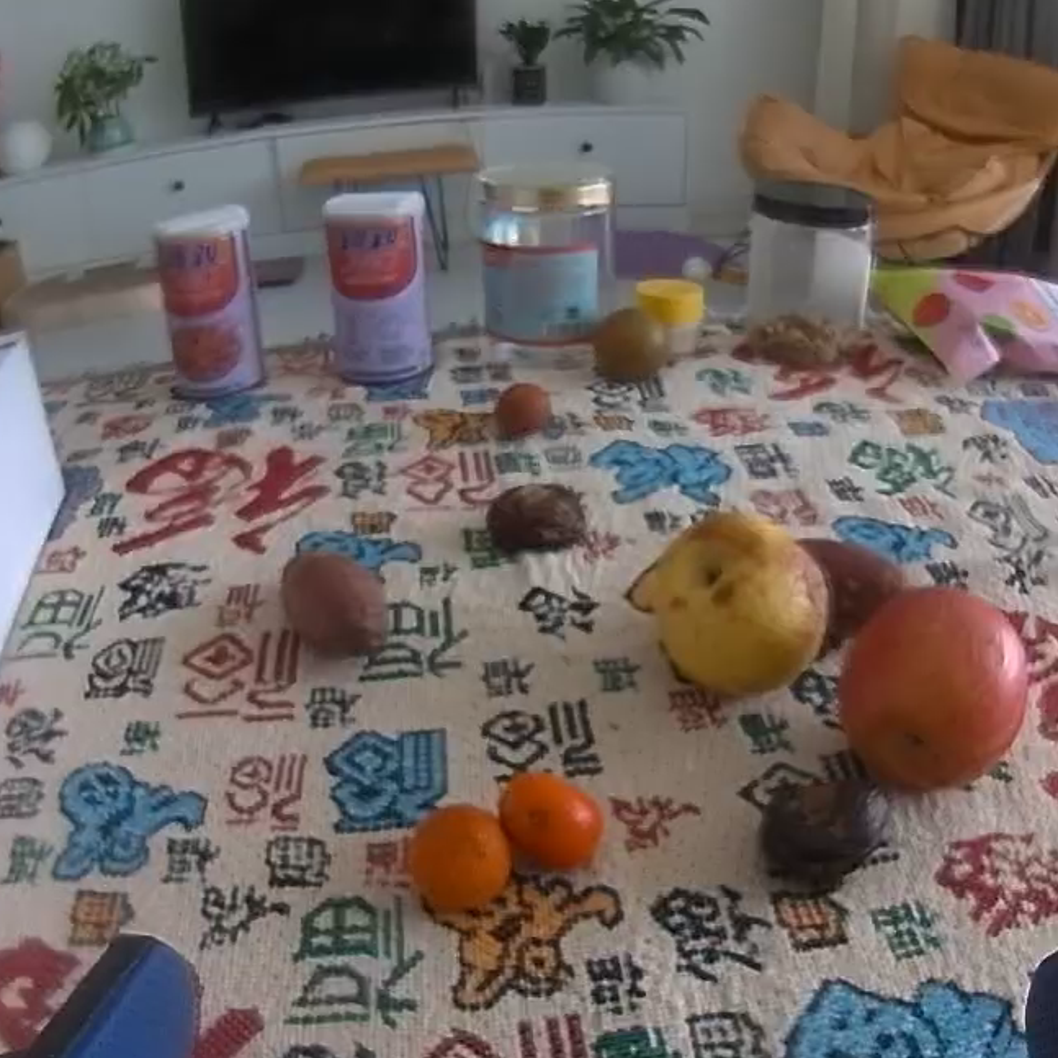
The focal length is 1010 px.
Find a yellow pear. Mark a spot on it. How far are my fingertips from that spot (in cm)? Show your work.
Where the fingertips would meet: pixel (602, 923), depth ≈ 13.1 cm
Yellow pear: pixel (739, 591), depth ≈ 35.1 cm
Ahead = object depth - fingertip depth = 35.1 - 13.1 = 22.0 cm
Right of the fingertips ≈ 4.8 cm
Down from the fingertips ≈ -5.9 cm
Distance = √(ahead² + right² + down²) = √(22.0² + 4.8² + (-5.9)²) = 23.3 cm
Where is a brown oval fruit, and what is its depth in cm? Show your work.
Location: (331, 599)
Edges: (332, 553), (332, 656)
Size in pixels = 656 - 553 = 103 px
Physical size ≈ 4.1 cm
Distance from the camera = focal length · physical size / size in pixels = 1010 · 4.1 / 103 = 40.2 cm
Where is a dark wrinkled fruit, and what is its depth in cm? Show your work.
Location: (821, 828)
Edges: (762, 833), (888, 833)
Size in pixels = 888 - 762 = 126 px
Physical size ≈ 3.9 cm
Distance from the camera = focal length · physical size / size in pixels = 1010 · 3.9 / 126 = 31.3 cm
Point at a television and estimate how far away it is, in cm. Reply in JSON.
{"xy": [375, 15], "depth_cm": 241.4}
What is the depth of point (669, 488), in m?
0.516
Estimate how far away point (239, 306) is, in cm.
59.2
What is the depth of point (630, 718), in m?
0.374
